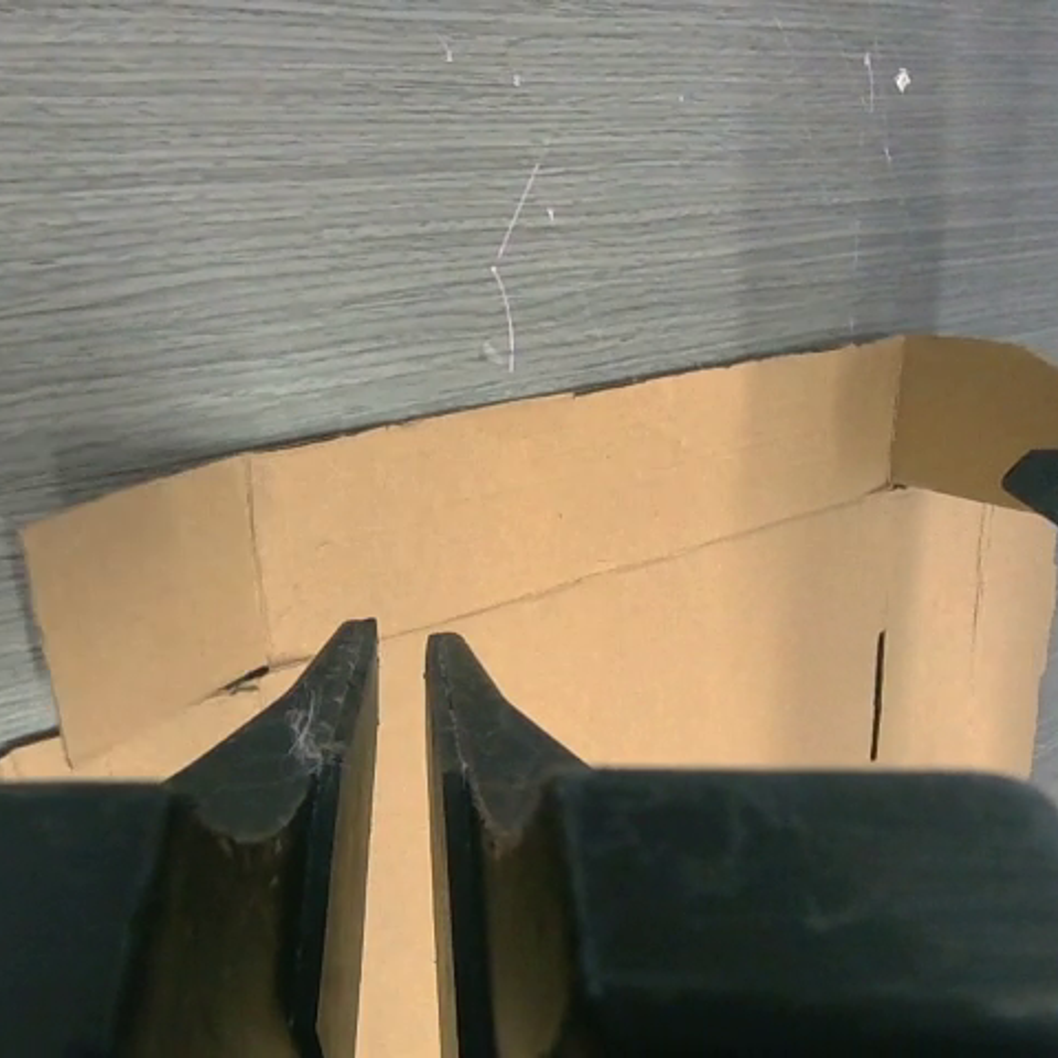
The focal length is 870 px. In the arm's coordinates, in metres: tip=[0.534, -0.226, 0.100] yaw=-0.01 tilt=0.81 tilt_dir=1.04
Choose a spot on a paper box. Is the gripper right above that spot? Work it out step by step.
Paper box: at (763, 563)
Going straight down, the gripper lands at: (249, 544)
Gap right in the image ≈ 0.188 m
Gap up in the image ≈ -0.023 m
Image right, in the arm's axes = (cos(yaw), sin(yaw)) = (cos(-0.01), sin(-0.01)) = (1.000, -0.010)
Image up, in the arm's axes = (-sin(yaw), cos(yaw)) = (0.010, 1.000)
Move = gap right * image right + gap up * image up = 0.188 * (1.000, -0.010) + (-0.023) * (0.010, 1.000) = (0.188, -0.025) m
Goal = tip + move = (0.534, -0.226) + (0.188, -0.025) = (0.722, -0.251) m
Length of the move = sqrt(0.188^2 + (-0.025)^2) = 0.190 m
Lined up (within 0.02 m)? 0.190 >= 0.02, so no
